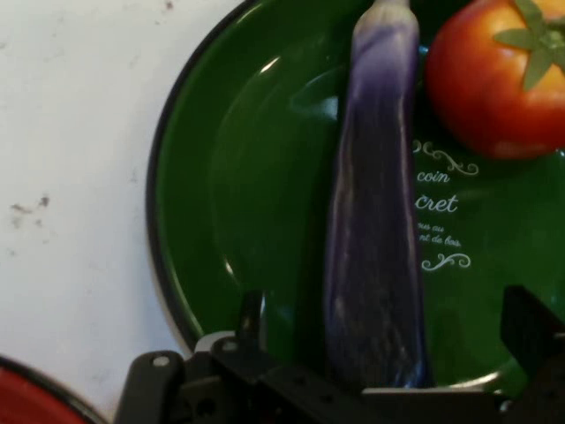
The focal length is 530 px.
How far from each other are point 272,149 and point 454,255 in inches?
3.79

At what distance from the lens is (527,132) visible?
0.211 m

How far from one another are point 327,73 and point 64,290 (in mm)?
158

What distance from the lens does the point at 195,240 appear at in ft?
0.735

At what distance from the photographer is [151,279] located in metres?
0.236

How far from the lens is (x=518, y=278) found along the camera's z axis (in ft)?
0.789

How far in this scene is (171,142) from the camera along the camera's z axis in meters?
0.225

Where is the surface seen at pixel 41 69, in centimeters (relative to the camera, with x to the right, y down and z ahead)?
(-11.8, -6.9, 26.2)

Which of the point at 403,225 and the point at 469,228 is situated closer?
the point at 403,225

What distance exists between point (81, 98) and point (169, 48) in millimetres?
50

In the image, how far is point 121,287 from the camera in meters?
0.235

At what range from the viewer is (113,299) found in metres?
0.233

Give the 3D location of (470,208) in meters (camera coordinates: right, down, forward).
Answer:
(0.087, -0.001, 0.249)

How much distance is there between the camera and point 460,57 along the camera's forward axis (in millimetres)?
215

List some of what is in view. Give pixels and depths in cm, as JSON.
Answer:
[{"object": "red plate", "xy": [26, 398], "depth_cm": 19.0}, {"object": "green plate", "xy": [257, 177], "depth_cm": 24.8}, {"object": "red tomato", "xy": [494, 79], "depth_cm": 20.7}, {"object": "long purple eggplant", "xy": [375, 222], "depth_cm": 20.7}]

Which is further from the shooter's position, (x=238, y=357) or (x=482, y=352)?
(x=482, y=352)

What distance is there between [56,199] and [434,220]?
6.80 inches

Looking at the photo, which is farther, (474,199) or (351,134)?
(474,199)
